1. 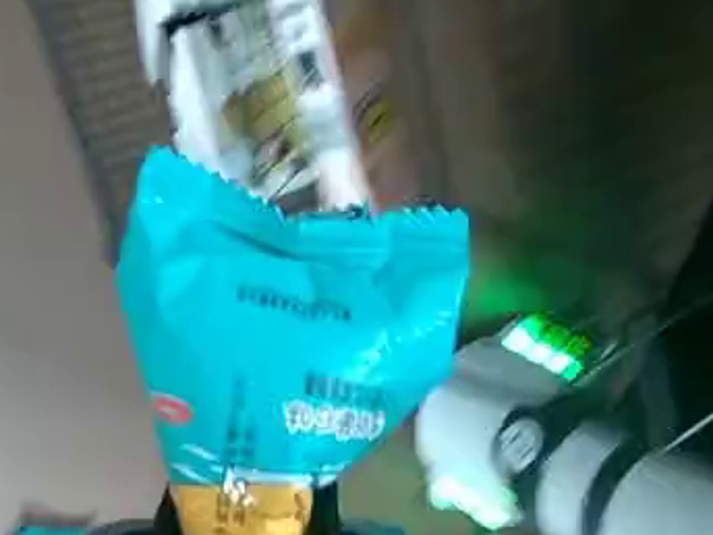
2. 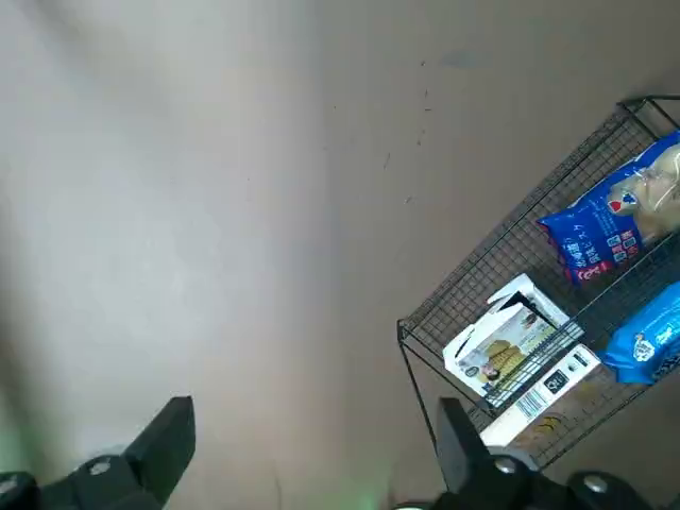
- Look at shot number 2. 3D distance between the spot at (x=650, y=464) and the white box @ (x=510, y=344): 318 mm.
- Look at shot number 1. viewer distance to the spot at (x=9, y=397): 550 mm.
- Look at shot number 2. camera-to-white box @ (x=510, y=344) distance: 520 mm.
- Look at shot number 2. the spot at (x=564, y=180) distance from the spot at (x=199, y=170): 488 mm.
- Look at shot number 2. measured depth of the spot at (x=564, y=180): 518 mm.
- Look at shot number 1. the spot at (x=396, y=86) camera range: 449 mm.
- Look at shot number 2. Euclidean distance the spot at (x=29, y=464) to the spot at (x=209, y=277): 534 mm.
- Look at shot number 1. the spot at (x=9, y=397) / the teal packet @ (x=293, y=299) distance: 511 mm.
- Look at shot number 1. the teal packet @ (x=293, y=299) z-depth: 104 mm.
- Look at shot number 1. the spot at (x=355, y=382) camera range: 107 mm.
